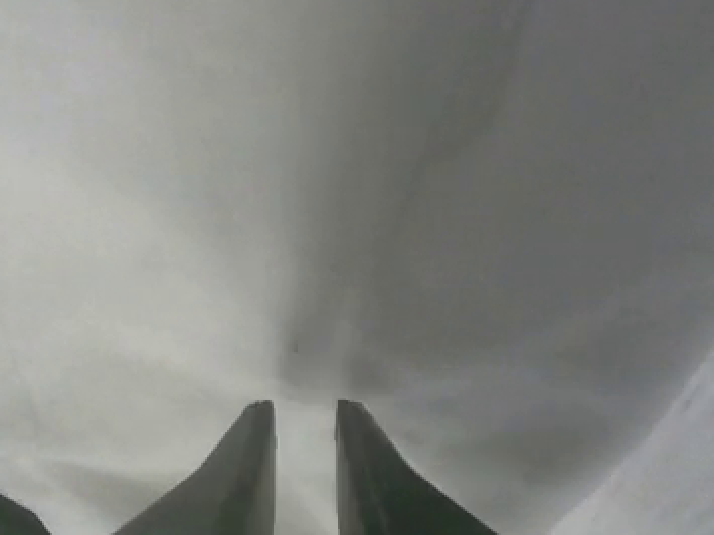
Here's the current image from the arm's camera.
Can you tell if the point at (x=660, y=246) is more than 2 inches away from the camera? Yes.
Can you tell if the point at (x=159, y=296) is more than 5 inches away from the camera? Yes.
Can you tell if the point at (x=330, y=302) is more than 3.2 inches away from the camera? Yes.
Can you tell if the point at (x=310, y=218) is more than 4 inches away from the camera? Yes.
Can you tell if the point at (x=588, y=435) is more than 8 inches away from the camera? No.
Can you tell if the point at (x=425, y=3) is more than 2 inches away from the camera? Yes.
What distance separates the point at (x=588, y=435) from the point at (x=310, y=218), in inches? 2.4
